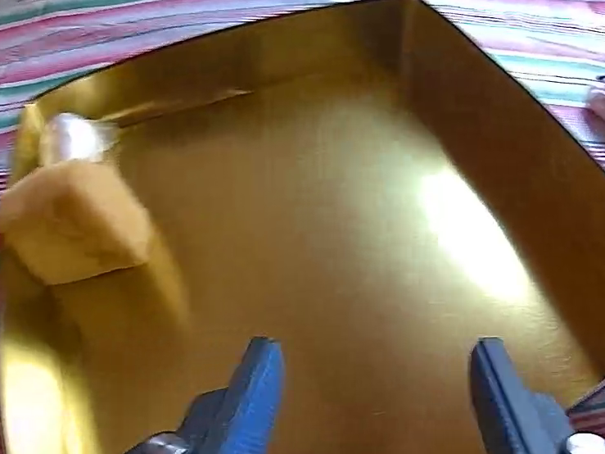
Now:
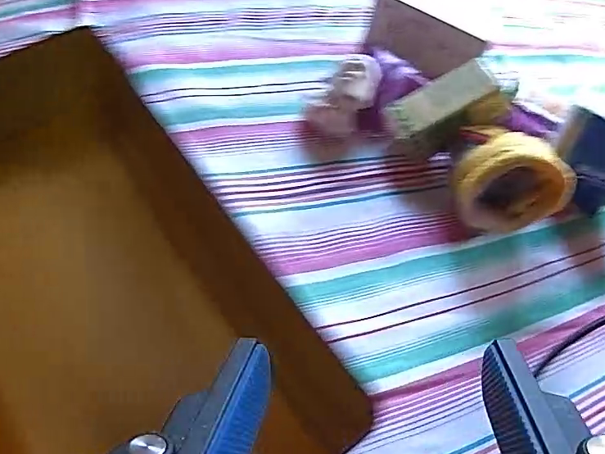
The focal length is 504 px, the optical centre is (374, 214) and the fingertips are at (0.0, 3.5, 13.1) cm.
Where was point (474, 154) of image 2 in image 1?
out of view
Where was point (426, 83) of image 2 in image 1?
out of view
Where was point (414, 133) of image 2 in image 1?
out of view
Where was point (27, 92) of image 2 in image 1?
[322, 45]
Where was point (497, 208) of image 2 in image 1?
out of view
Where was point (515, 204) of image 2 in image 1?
out of view
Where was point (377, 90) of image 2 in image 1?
out of view
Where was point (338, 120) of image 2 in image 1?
out of view
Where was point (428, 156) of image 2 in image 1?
out of view
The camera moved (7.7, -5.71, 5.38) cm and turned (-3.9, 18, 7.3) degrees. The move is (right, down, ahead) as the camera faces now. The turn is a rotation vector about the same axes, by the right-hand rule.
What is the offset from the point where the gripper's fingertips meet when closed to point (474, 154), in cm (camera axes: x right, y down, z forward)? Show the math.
Same point in image 1: out of view, so can't triangulate
Depth by eye ~ 27.3 cm
Right of the camera = (x - centre x) * depth / focal length = (474 - 374) * 27.3 / 504 = 5.4 cm
Down from the camera = (y - centre y) * depth / focal length = (154 - 214) * 27.3 / 504 = -3.2 cm
From the fingertips = (right, down, depth) - fingertips = (5.4, -3.2, 27.3) - (0.0, 3.5, 13.1) = (5.4, -6.7, 14.2) cm
Between the fingers? no
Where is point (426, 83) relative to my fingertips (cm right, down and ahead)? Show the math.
Same point in image 1: out of view, so can't triangulate
Depth by eye ~ 33.6 cm
Right of the camera ~ 3.6 cm
Down from the camera ~ -9.0 cm
From the fingertips = (right, down, depth) - fingertips = (3.6, -9.0, 33.6) - (0.0, 3.5, 13.1) = (3.6, -12.5, 20.5) cm
Between the fingers? no
